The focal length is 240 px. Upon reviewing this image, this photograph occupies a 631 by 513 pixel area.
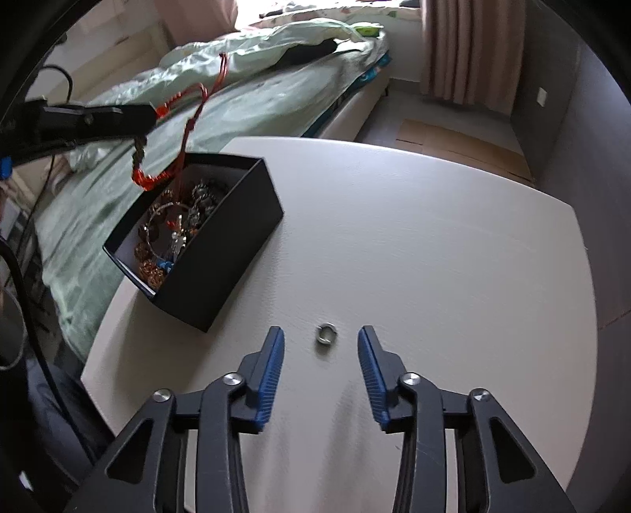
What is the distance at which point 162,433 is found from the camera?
0.047 m

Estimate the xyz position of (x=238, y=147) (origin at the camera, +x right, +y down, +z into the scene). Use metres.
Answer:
(-0.101, -0.156, 0.267)

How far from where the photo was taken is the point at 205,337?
152mm

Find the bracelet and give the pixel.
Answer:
[148,181]

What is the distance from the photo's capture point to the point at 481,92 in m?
0.882

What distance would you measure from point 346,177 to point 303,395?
17.7 centimetres

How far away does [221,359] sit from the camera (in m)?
0.143

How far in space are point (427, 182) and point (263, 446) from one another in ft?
0.769

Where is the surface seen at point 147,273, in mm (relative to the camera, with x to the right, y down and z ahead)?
(-134, 1, 156)

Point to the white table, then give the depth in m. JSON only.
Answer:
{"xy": [434, 244], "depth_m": 0.160}

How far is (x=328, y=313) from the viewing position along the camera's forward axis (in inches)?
5.86

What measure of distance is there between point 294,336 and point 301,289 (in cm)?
3.1

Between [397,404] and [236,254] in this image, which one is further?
[236,254]

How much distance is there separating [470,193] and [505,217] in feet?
0.125

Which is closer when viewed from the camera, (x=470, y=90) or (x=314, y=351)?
(x=314, y=351)

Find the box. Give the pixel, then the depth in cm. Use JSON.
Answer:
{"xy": [221, 256], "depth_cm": 14.6}

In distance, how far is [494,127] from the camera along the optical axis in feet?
3.064

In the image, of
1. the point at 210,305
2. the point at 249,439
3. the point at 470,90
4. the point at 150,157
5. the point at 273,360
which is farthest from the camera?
the point at 470,90

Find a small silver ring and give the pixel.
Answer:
[325, 332]

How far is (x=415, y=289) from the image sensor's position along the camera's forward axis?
147 millimetres

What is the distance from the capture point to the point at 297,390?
0.420 feet
